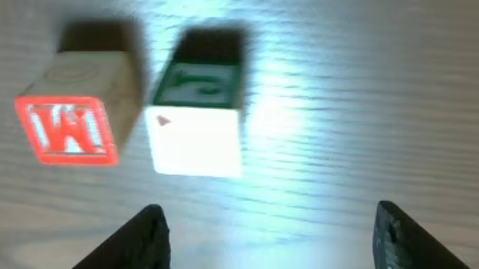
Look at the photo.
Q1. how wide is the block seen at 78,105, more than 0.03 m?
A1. yes

